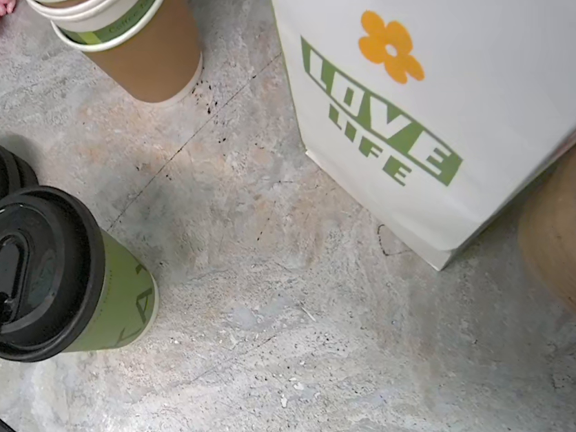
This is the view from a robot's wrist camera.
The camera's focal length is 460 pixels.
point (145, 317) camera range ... 29.2 centimetres
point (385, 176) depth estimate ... 22.3 centimetres
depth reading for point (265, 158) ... 33.6 centimetres
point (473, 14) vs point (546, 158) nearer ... Point (473, 14)
